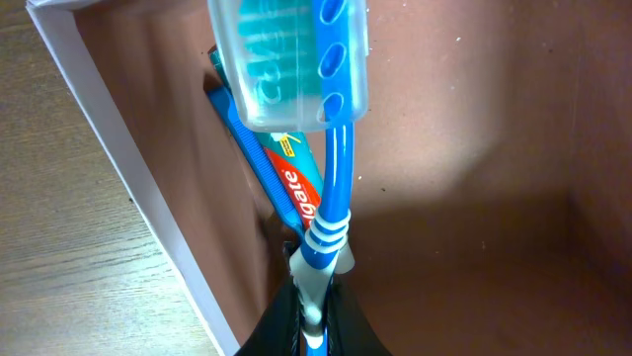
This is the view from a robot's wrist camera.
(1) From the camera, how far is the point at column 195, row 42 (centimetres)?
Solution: 16 centimetres.
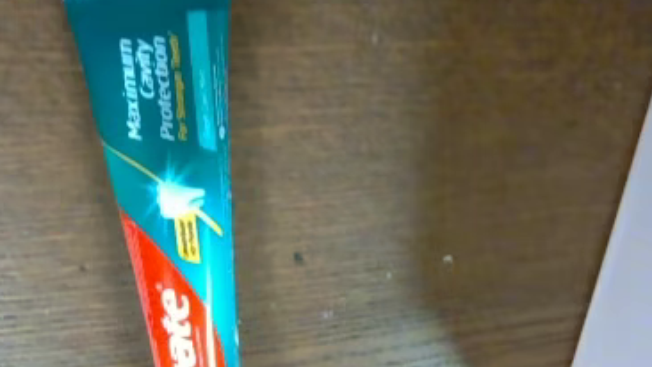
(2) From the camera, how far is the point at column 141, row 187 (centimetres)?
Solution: 12 centimetres.
